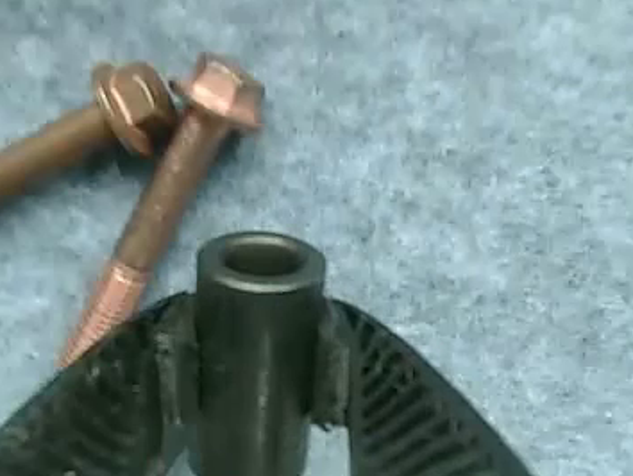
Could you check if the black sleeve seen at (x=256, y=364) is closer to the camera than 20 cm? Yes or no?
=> yes
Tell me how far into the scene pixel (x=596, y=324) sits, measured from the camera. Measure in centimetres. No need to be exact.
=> around 18 cm
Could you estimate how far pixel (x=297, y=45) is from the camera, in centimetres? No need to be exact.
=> around 16 cm
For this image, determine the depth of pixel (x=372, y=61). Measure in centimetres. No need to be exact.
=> around 17 cm
